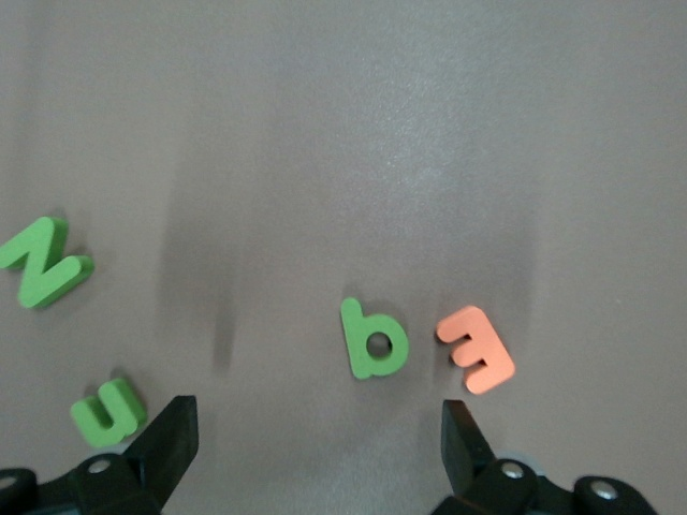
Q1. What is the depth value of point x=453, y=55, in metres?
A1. 0.173 m

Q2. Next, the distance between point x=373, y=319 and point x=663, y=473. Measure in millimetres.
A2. 134 mm

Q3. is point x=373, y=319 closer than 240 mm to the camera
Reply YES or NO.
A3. YES

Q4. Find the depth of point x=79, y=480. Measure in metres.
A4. 0.099 m

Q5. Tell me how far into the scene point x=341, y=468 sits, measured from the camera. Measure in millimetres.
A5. 176 mm

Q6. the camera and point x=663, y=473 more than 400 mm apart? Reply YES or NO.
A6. NO

